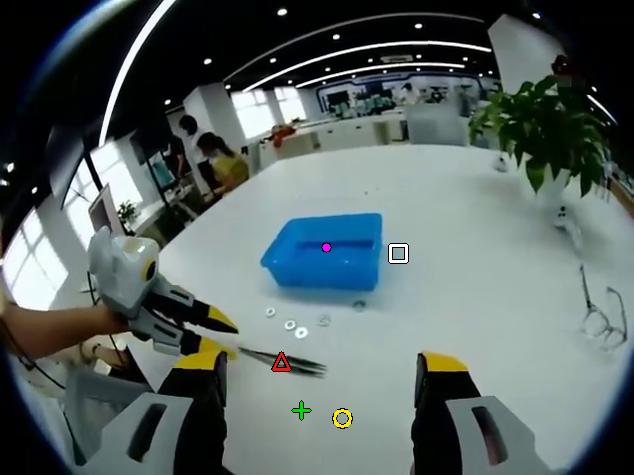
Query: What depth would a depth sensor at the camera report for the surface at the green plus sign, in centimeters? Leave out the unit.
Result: 17.0
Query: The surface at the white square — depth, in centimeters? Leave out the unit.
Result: 31.0
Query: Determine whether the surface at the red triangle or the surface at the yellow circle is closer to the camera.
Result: surface at the yellow circle
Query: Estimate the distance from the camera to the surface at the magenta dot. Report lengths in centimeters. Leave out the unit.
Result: 36.4
